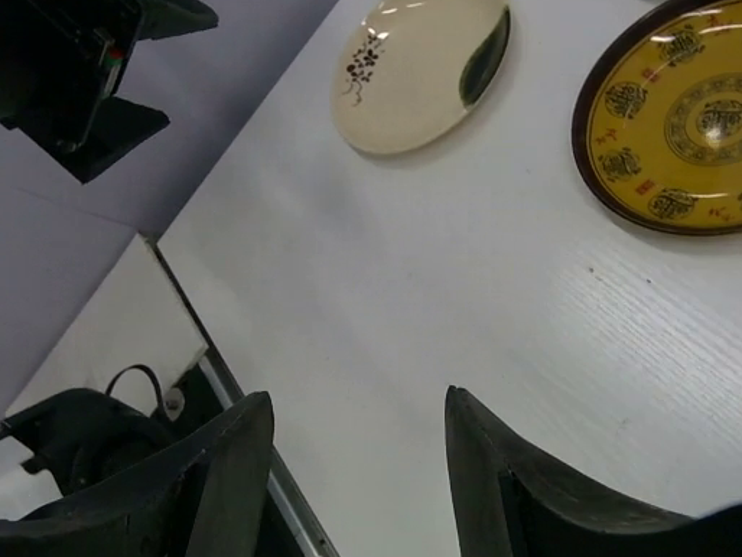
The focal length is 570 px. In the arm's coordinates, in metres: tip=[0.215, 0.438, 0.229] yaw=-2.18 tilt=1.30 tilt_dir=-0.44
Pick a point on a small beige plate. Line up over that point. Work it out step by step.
Small beige plate: pixel (422, 58)
Where the gripper would land: (567, 478)
Gap right in the image ≈ -0.060 m
Gap up in the image ≈ 0.315 m
Image right, in the arm's axes = (cos(yaw), sin(yaw)) = (cos(-2.18), sin(-2.18)) = (-0.572, -0.820)
Image up, in the arm's axes = (-sin(yaw), cos(yaw)) = (0.820, -0.572)
Move = gap right * image right + gap up * image up = -0.060 * (-0.572, -0.820) + 0.315 * (0.820, -0.572) = (0.293, -0.131) m
New position = tip + move = (0.215, 0.438) + (0.293, -0.131) = (0.508, 0.307) m
Distance to move = sqrt(0.293^2 + (-0.131)^2) = 0.321 m
Lined up to begin with (within 0.02 m)? 0.321 >= 0.02, so no
